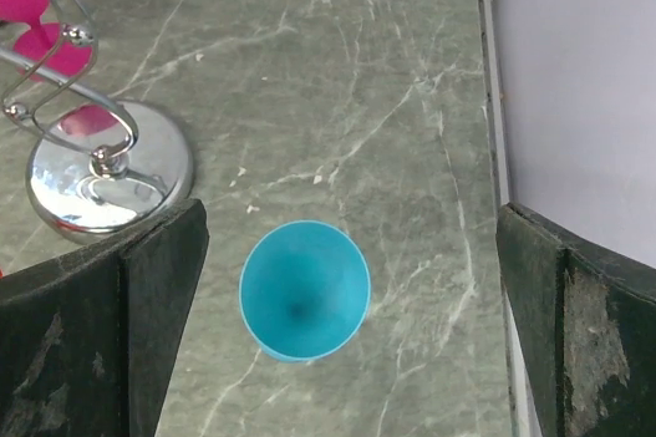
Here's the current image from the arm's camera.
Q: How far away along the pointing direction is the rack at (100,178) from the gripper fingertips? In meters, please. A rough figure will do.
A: Still 0.18 m.
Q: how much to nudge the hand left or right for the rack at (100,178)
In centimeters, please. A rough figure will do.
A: For the rack at (100,178): 25 cm to the left.
